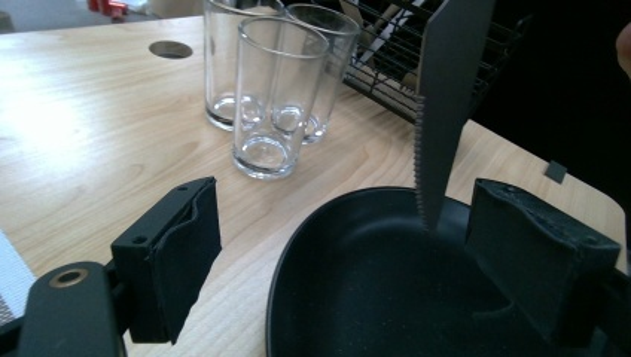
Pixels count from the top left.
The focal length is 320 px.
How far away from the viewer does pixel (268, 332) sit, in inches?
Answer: 5.7 inches
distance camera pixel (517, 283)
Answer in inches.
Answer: 3.1 inches
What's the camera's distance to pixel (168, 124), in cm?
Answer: 29.0 centimeters
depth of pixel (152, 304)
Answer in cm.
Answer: 6.7 centimeters
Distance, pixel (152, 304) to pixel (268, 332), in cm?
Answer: 8.9 centimeters
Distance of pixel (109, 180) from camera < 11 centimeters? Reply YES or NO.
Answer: NO
